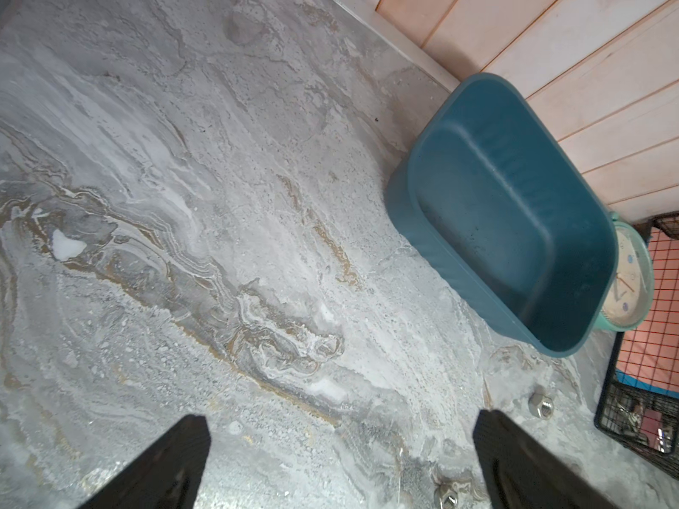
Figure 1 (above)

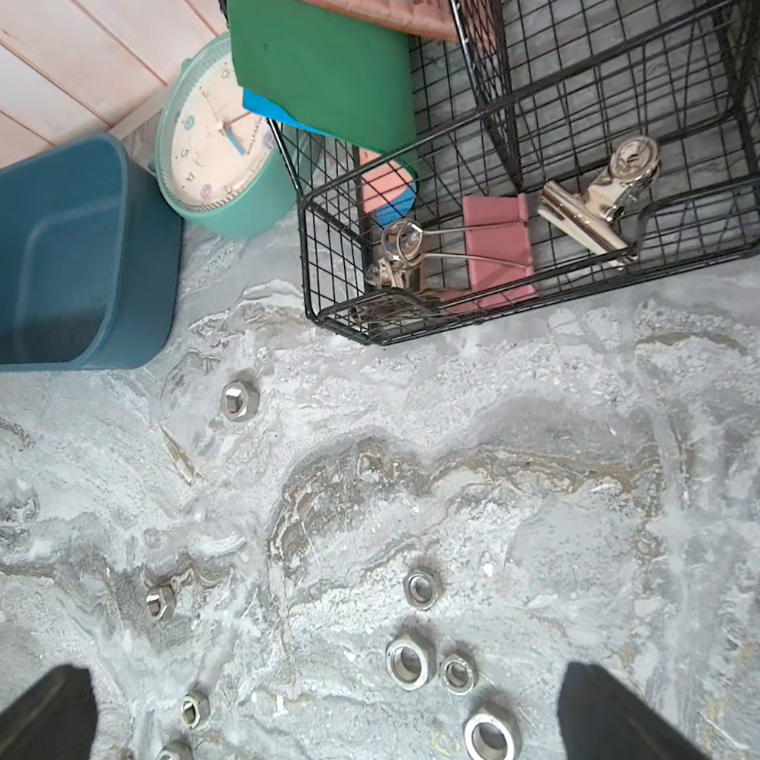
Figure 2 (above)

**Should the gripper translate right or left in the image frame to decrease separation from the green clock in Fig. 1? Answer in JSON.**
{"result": "right"}

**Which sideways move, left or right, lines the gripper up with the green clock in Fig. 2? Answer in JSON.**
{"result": "left"}

